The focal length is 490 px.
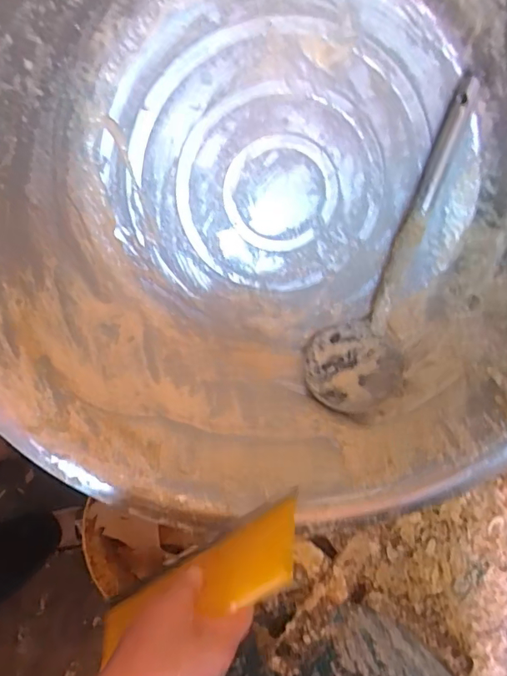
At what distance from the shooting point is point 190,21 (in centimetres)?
41.9

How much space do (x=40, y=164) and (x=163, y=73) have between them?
136 millimetres

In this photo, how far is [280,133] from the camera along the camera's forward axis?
0.47m

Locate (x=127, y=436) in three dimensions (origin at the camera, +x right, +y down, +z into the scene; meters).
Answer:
(-0.121, 0.094, 0.467)

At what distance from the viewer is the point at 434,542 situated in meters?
0.95

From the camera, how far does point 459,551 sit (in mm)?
948

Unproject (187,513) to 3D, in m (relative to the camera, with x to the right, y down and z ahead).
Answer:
(-0.061, 0.163, 0.453)

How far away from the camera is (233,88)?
44.7 centimetres

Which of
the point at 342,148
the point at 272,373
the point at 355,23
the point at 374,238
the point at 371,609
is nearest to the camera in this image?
the point at 355,23

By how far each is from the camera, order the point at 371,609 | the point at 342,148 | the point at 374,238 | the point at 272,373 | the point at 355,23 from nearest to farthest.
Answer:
the point at 355,23
the point at 342,148
the point at 374,238
the point at 272,373
the point at 371,609

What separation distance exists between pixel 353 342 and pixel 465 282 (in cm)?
13.8

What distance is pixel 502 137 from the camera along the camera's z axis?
1.515 feet

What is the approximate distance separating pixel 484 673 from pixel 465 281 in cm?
82.4

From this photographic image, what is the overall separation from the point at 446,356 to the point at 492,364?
0.05 metres

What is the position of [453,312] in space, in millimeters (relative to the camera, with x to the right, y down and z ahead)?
(218, -28, 535)

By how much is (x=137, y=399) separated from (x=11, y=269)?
17.1 centimetres

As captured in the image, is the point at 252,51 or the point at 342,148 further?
the point at 342,148

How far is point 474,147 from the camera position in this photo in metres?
0.48

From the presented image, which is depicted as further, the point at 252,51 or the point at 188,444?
the point at 188,444

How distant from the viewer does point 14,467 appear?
0.94 meters

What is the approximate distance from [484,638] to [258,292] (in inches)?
32.99

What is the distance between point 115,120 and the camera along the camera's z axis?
45.3 cm

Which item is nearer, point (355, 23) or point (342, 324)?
point (355, 23)
